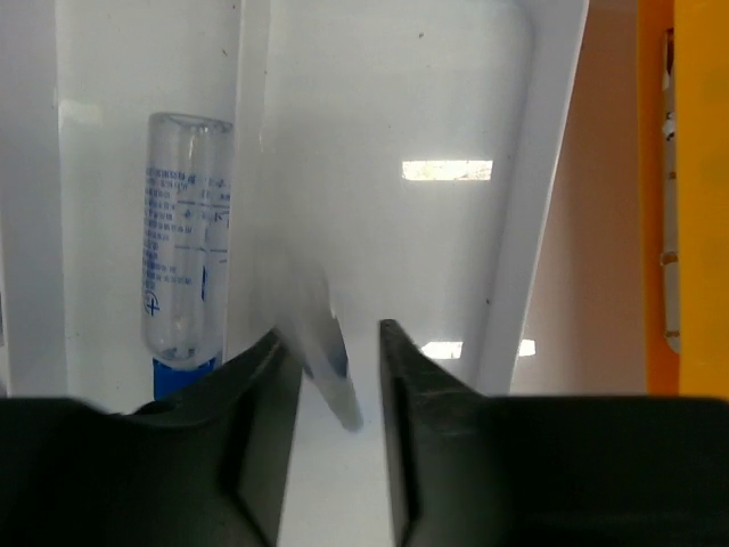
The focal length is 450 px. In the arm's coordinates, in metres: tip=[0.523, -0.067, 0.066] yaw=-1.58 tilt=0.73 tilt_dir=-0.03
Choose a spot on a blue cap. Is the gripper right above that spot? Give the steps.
Blue cap: pixel (165, 378)
Going straight down, the gripper lands at: (342, 305)
Offset right in the image ≈ -0.066 m
Offset up in the image ≈ -0.024 m
Image right, in the arm's axes = (cos(yaw), sin(yaw)) = (cos(-1.58), sin(-1.58)) = (-0.009, -1.000)
Image up, in the arm's axes = (-sin(yaw), cos(yaw)) = (1.000, -0.009)
Move = offset right * image right + offset up * image up = -0.066 * (-0.009, -1.000) + (-0.024) * (1.000, -0.009) = (-0.023, 0.066) m
Target = tip + move = (0.523, -0.067) + (-0.023, 0.066) = (0.500, -0.001) m
Distance to move = sqrt((-0.023)^2 + 0.066^2) = 0.070 m
Lined up (within 0.02 m)? 0.070 >= 0.02, so no
